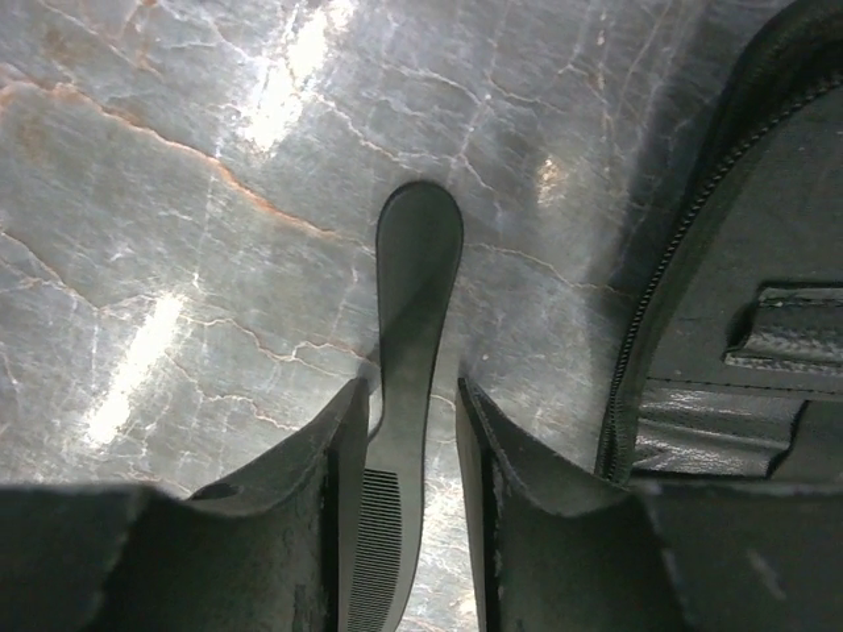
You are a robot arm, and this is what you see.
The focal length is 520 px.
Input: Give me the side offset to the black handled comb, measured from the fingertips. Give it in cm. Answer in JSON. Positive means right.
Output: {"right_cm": 0.2}
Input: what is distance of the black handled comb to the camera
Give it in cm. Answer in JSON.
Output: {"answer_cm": 12.6}
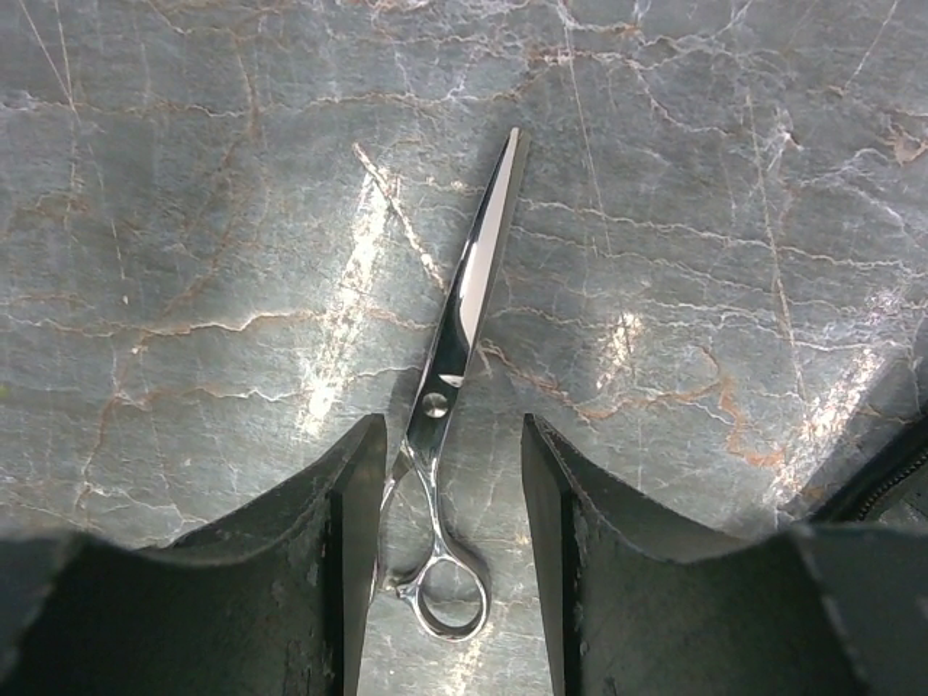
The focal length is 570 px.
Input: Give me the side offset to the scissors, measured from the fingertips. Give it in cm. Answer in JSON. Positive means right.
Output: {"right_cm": 0.4}
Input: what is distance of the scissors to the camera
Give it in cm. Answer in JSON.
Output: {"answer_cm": 14.9}
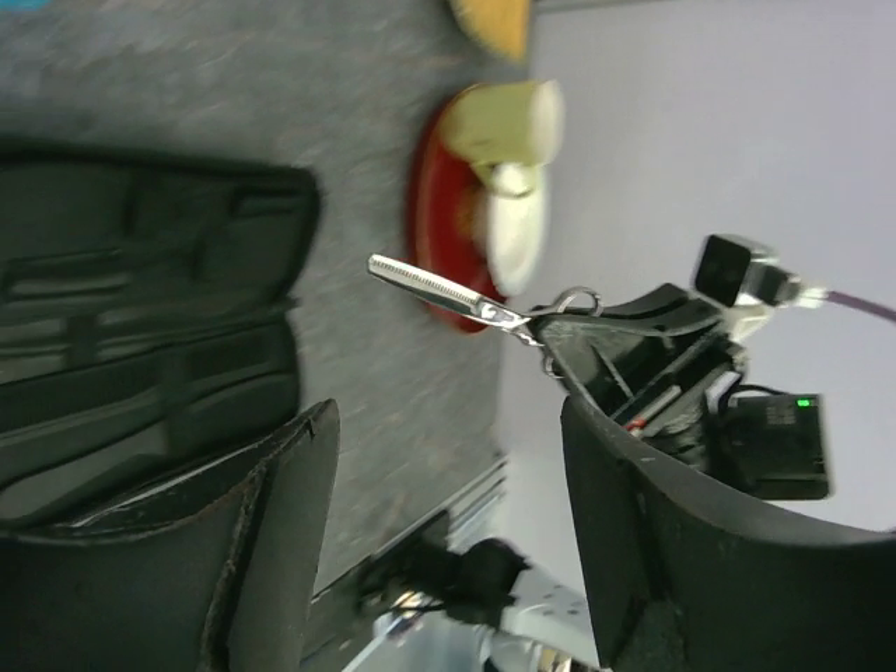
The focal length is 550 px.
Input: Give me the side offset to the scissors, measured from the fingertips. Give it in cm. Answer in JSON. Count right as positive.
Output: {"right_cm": -1.1}
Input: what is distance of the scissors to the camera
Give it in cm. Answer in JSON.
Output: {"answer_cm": 25.9}
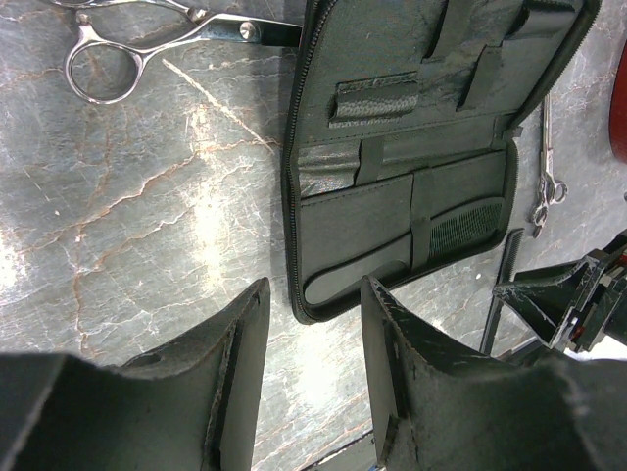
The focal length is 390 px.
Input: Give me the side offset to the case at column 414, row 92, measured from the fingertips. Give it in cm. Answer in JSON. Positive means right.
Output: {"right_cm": 5.5}
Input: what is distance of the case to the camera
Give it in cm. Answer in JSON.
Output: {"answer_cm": 21.3}
